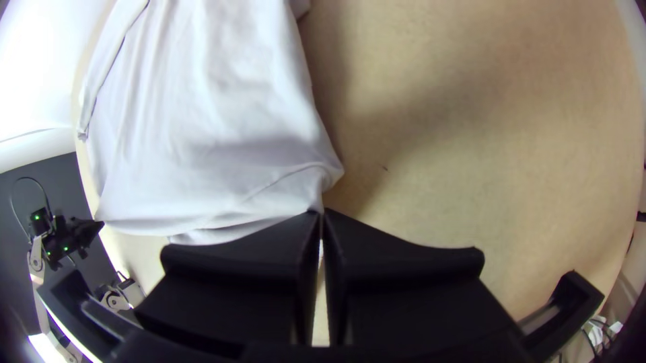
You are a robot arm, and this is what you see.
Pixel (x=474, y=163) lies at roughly 5 inches from the camera.
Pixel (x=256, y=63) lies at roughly 6 inches from the camera.
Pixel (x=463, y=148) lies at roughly 5 inches from the camera.
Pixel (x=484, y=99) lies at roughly 4 inches from the camera.
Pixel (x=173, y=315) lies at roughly 1 inch from the camera.
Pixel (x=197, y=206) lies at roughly 7 inches from the camera.
